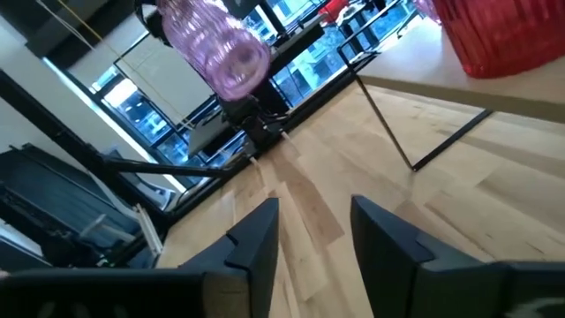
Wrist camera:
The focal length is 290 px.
how much sideways and how much vertical for the gripper to target the ribbed red vase at (505, 32)
Use a full sentence. -> Aiming the tool tip at the ribbed red vase at (505, 32) without moving forward requires 0.093 meters to the right and 0.065 meters up.
Please say if the ribbed pink vase at (222, 49) is on the left or right of the tool. Use a full sentence. -> Relative to the end effector, the ribbed pink vase at (222, 49) falls on the left.
tcp to the ribbed pink vase at (222, 49) along the approach axis, how far
Use a full sentence. -> Along the tool axis, the ribbed pink vase at (222, 49) sits beyond the tool tip by 0.175 meters.
What's the along-axis gap between the gripper tips and the ribbed red vase at (505, 32)? Use a full sentence. -> For the fingertips to be even with the ribbed red vase at (505, 32), the arm must advance 0.053 meters.
Which vertical adjustment, up or down in the camera picture, aims the jaws straight at the ribbed pink vase at (222, 49)? Use a full sentence. -> In this camera frame, the fingers aim at the ribbed pink vase at (222, 49) once they move up.
